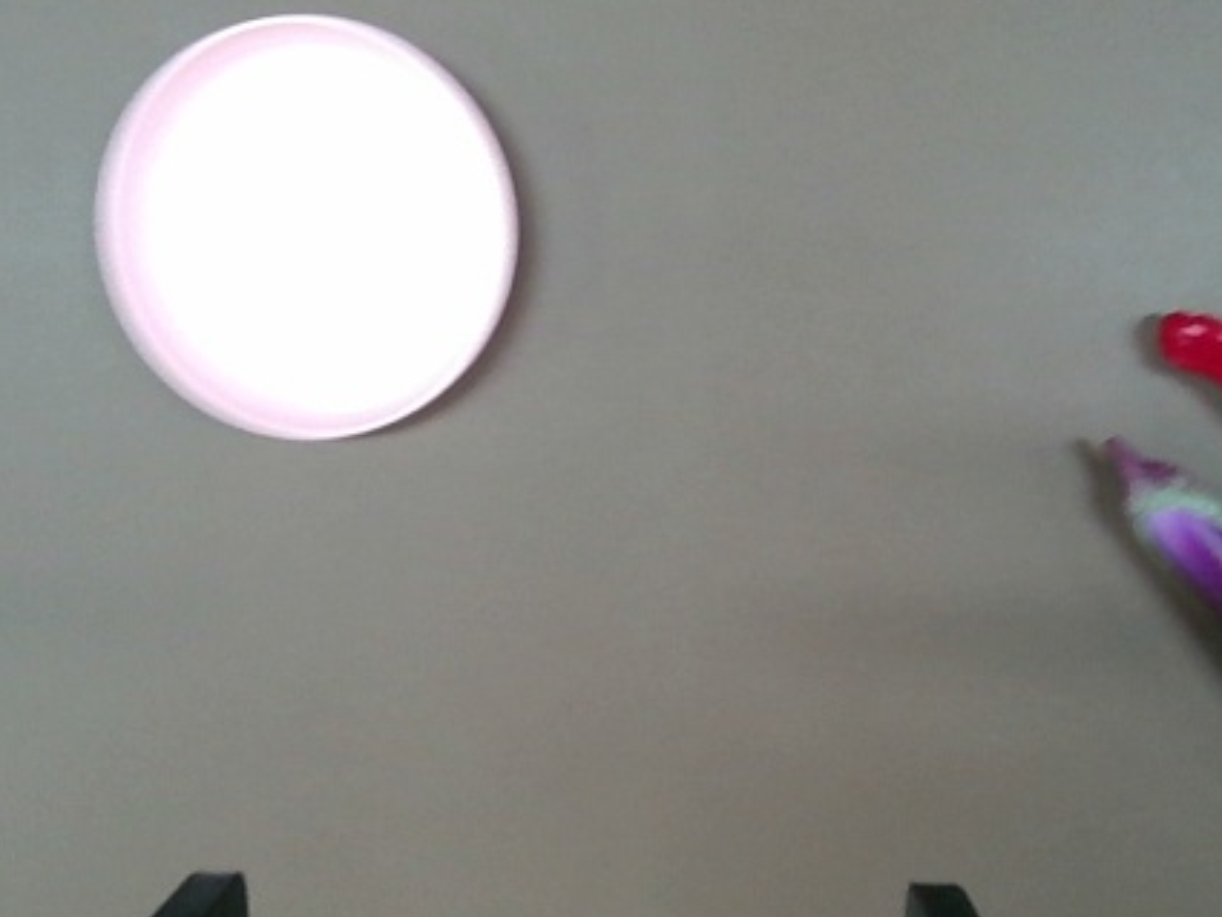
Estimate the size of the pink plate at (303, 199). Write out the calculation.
Actual size ≈ 19.9 cm
Edges: (307, 15), (307, 438)
Apparent size = 438 − 15 = 423 px
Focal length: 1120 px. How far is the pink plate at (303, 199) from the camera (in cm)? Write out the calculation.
Distance from the camera = focal length × actual size / apparent size = 1120 × 19.9 / 423 = 52.7 cm
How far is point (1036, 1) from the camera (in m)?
0.53
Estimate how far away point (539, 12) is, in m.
0.54
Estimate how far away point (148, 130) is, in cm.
53.4
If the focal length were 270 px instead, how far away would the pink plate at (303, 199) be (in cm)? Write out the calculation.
Distance from the camera = focal length × actual size / apparent size = 270 × 19.9 / 423 = 12.7 cm
